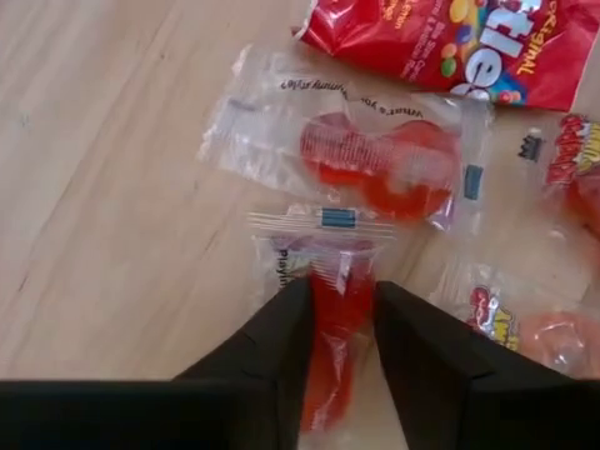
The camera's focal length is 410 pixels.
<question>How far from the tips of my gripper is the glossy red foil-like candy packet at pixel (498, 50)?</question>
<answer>7 centimetres</answer>
